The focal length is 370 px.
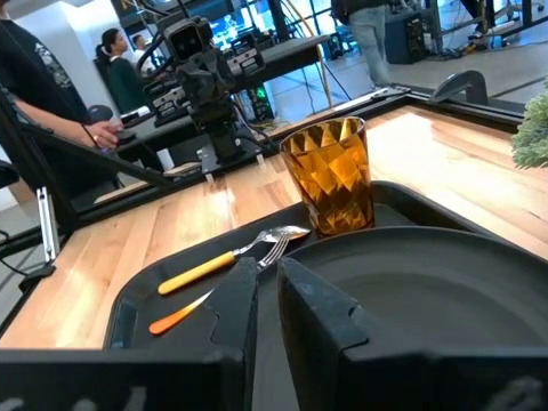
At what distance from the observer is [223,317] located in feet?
0.219

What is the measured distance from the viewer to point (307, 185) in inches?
15.35

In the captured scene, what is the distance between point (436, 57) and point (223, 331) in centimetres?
563.8

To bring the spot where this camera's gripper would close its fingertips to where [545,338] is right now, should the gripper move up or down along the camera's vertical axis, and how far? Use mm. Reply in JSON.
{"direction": "down", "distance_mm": 58}

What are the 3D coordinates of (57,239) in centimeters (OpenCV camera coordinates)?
(-41.9, 6.5, 67.4)

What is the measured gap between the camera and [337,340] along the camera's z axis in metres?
0.067

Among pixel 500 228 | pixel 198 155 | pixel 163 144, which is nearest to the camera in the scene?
pixel 500 228

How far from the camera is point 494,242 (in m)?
0.286

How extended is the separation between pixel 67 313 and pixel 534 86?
3.644 meters

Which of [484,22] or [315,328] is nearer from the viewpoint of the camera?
[315,328]

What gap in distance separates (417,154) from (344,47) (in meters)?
5.541

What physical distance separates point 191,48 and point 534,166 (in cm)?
47.0

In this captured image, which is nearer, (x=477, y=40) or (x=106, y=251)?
(x=106, y=251)

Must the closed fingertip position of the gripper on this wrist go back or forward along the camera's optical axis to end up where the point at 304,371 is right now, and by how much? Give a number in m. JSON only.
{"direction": "back", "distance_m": 0.023}

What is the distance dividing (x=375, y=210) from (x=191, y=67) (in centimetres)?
33.2

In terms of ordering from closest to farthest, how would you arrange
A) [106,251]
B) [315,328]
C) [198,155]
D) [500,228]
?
[315,328] < [500,228] < [106,251] < [198,155]

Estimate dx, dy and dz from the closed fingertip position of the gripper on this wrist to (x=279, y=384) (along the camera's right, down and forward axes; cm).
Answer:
(0.4, 10.8, 15.5)

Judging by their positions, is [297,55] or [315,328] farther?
[297,55]

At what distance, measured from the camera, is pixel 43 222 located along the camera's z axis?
67.5 centimetres

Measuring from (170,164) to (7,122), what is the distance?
59.9 centimetres

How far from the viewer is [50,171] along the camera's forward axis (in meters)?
0.707

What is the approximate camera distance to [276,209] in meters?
0.543

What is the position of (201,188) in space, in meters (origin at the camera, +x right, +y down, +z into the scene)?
(-0.147, -0.033, 0.733)

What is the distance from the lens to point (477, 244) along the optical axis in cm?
29.5

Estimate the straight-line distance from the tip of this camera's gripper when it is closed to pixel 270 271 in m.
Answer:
0.262

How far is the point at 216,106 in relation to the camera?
0.697 meters

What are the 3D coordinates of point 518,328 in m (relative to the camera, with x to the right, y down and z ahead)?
(0.151, 0.076, 0.244)
